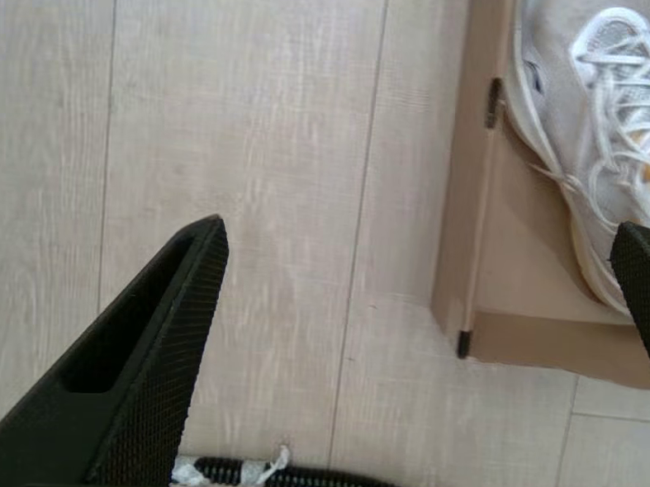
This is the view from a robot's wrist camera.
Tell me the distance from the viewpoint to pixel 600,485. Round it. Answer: approx. 0.46 m
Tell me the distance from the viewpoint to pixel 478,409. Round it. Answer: approx. 0.46 m
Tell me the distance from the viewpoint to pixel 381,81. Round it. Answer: approx. 0.44 m
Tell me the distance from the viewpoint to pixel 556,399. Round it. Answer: approx. 0.45 m
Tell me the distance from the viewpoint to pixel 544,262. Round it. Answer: approx. 0.41 m
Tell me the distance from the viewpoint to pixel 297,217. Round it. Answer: approx. 0.45 m
